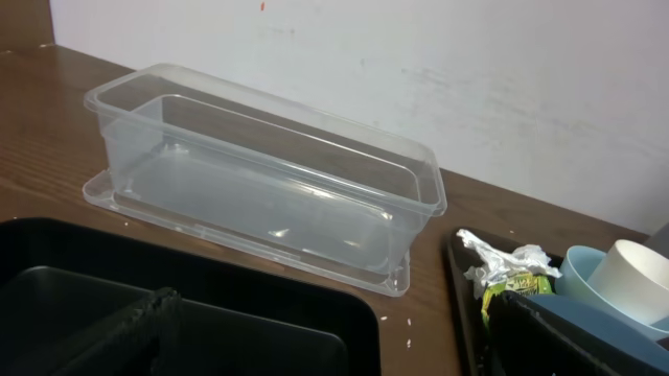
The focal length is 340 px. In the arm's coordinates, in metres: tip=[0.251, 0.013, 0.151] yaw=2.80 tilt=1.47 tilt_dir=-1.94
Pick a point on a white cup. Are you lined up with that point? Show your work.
White cup: at (628, 278)
Spot straight below the gripper: below the picture
Gap right in the picture ≈ 0.326 m
Gap up in the picture ≈ 0.175 m
Picture right, in the arm's axes = (cos(yaw), sin(yaw)) = (cos(2.80), sin(2.80)) = (-0.942, 0.335)
Picture up, in the arm's axes = (-sin(yaw), cos(yaw)) = (-0.335, -0.942)
Move = gap right × picture right + gap up × picture up = 0.326 × (-0.942, 0.335) + 0.175 × (-0.335, -0.942) = (-0.366, -0.056) m
Target = tip + move = (0.251, 0.013) + (-0.366, -0.056) = (-0.115, -0.043) m
Length of the move = √((-0.366)² + (-0.056)²) = 0.370 m
Lined up (within 0.02 m)? 0.370 ≥ 0.02, so no
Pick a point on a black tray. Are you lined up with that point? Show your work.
Black tray: at (270, 325)
Spot straight below the gripper: below the picture
Gap right in the picture ≈ -0.006 m
Gap up in the picture ≈ 0.104 m
Picture right, in the arm's axes = (cos(yaw), sin(yaw)) = (cos(2.80), sin(2.80)) = (-0.942, 0.335)
Picture up, in the arm's axes = (-sin(yaw), cos(yaw)) = (-0.335, -0.942)
Move = gap right × picture right + gap up × picture up = -0.006 × (-0.942, 0.335) + 0.104 × (-0.335, -0.942) = (-0.029, -0.100) m
Target = tip + move = (0.251, 0.013) + (-0.029, -0.100) = (0.222, -0.087) m
Length of the move = √((-0.029)² + (-0.100)²) = 0.104 m
Lined up (within 0.02 m)? 0.104 ≥ 0.02, so no
